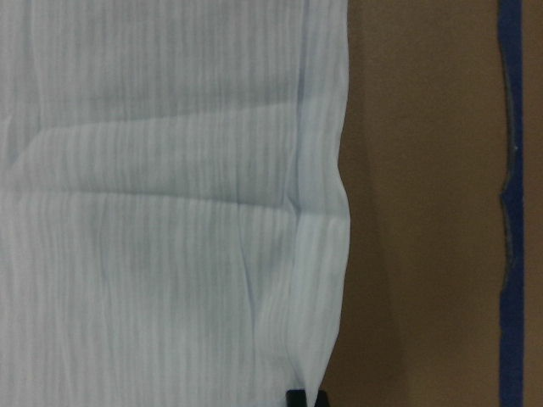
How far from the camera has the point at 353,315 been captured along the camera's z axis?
16.4 cm

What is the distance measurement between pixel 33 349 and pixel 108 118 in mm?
104

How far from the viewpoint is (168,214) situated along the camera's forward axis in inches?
6.46

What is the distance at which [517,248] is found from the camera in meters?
0.160

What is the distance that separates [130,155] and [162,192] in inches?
0.81

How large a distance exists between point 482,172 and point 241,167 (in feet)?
0.322

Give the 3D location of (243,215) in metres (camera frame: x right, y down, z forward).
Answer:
(-0.012, 0.006, 0.163)

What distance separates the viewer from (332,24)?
6.16 inches

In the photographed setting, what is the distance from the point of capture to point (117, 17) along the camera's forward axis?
0.161 m

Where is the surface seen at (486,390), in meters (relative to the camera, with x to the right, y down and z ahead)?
(0.089, 0.078, 0.163)

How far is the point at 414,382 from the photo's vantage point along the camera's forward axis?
0.164m

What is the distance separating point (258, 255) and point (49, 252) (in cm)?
8.9

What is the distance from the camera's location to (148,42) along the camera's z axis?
0.162 metres

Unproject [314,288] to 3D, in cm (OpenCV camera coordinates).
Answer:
(1.7, 3.5, 15.9)

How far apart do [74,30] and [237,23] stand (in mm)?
68

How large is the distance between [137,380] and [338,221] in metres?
0.109

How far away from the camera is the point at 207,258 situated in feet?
0.538

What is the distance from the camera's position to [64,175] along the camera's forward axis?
0.540 ft
